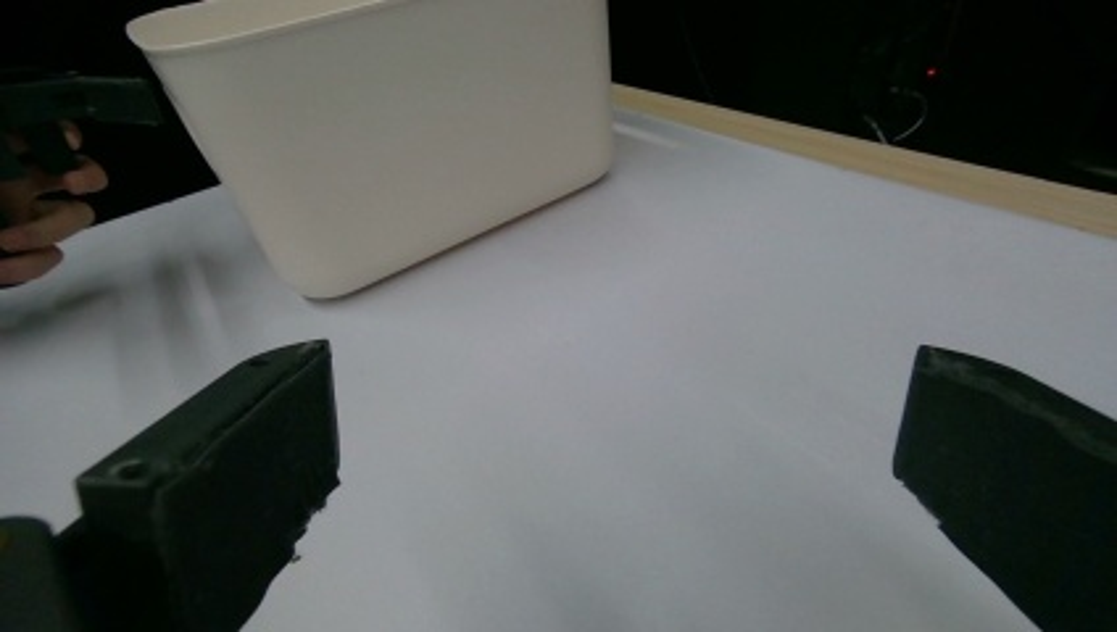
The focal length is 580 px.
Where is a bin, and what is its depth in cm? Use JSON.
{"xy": [396, 130], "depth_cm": 30.3}
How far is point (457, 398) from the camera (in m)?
0.26
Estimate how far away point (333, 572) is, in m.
0.20
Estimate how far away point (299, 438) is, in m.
0.07
